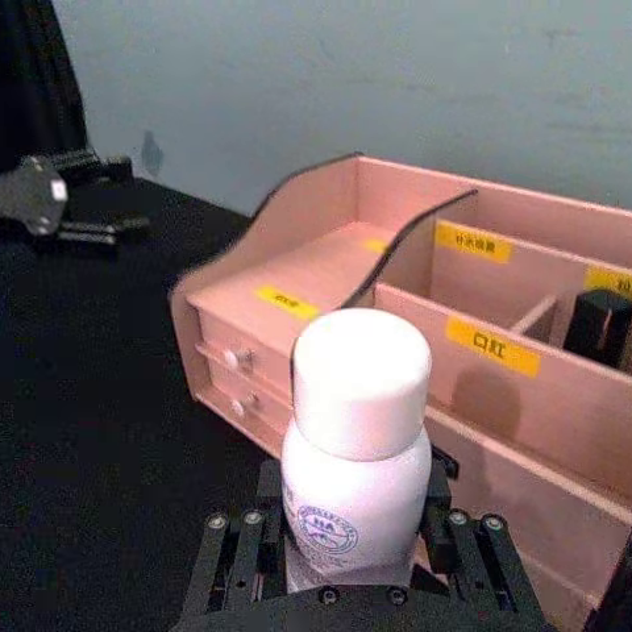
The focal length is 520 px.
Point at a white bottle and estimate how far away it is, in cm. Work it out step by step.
Pixel: (354, 461)
Edge pixels: (283, 450), (429, 450)
Apparent size = 429 − 283 = 146 px
Actual size ≈ 3.8 cm
Depth = focal length × actual size / apparent size = 520 × 3.8 / 146 = 13.5 cm
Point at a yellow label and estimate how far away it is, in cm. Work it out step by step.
Pixel: (460, 332)
Edge pixels: (447, 325), (538, 368)
Apparent size = √((538 − 447)² + (368 − 325)²) = 101 px
Actual size ≈ 4.9 cm
Depth = focal length × actual size / apparent size = 520 × 4.9 / 101 = 25.2 cm
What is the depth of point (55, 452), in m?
0.33
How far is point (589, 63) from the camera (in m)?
0.35
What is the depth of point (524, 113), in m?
0.39
